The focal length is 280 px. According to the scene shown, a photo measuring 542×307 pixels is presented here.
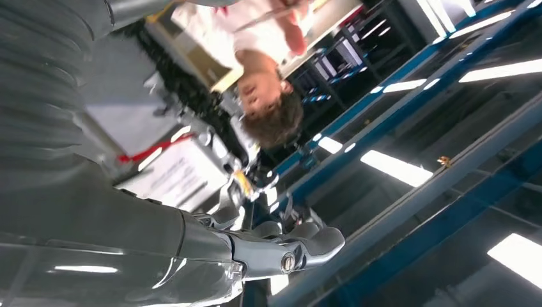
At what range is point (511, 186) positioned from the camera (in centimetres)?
180.4

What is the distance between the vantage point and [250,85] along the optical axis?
0.82 m

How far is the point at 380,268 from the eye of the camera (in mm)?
1911

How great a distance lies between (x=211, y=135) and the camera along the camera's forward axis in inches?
67.20

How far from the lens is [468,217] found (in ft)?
6.01
